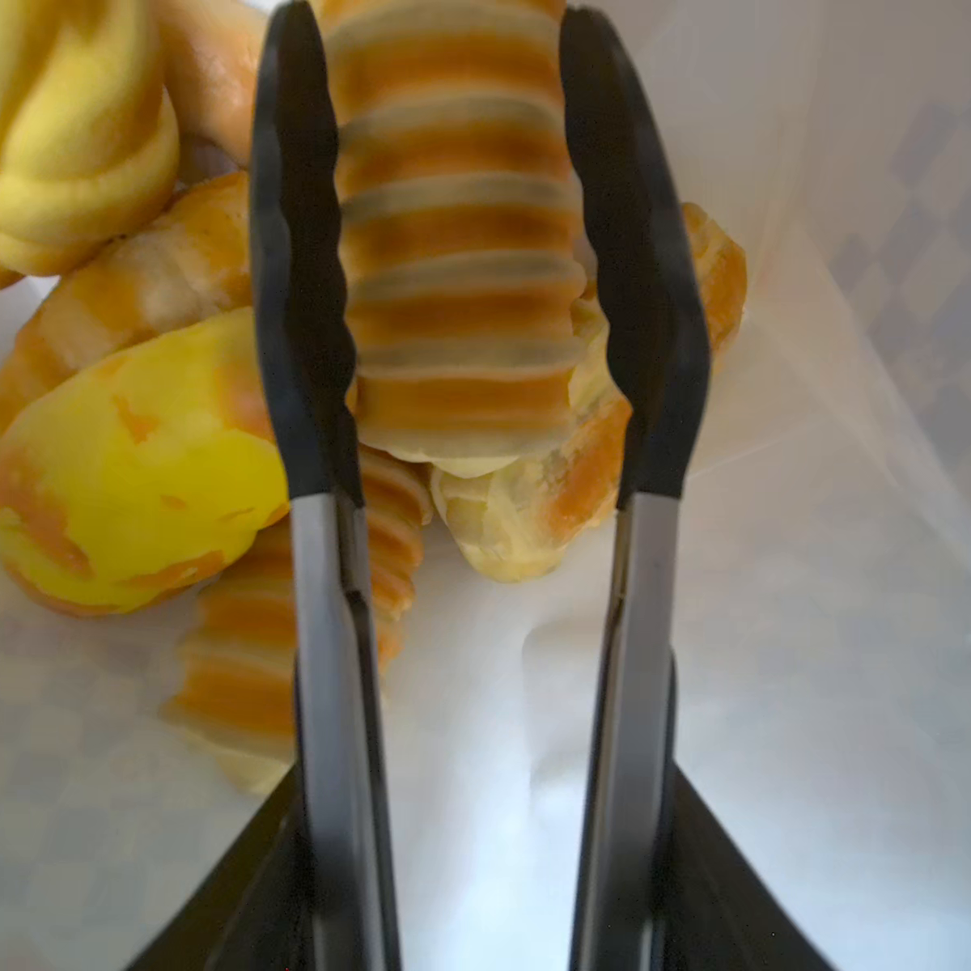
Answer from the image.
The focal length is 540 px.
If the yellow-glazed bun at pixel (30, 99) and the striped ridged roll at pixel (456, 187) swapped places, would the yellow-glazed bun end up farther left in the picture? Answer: No.
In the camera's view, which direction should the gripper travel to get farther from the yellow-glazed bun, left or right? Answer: Right.
